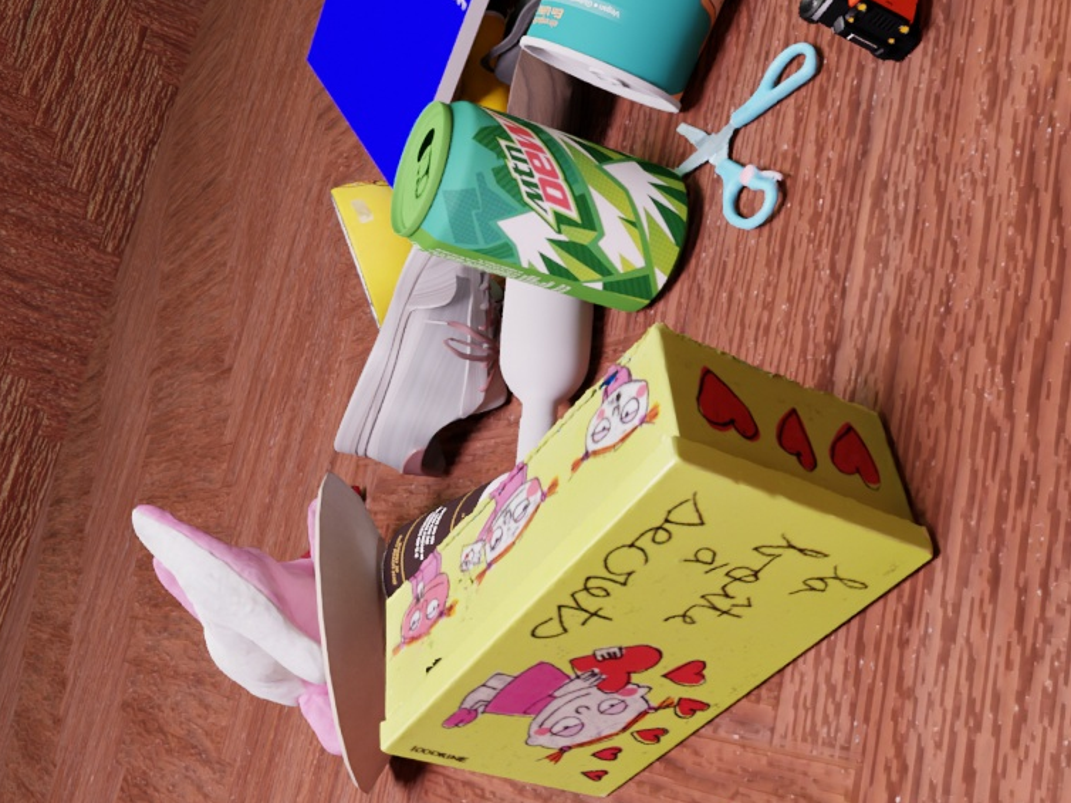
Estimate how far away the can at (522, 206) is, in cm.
70.0
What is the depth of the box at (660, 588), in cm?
53.6
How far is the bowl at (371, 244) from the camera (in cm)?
99.6
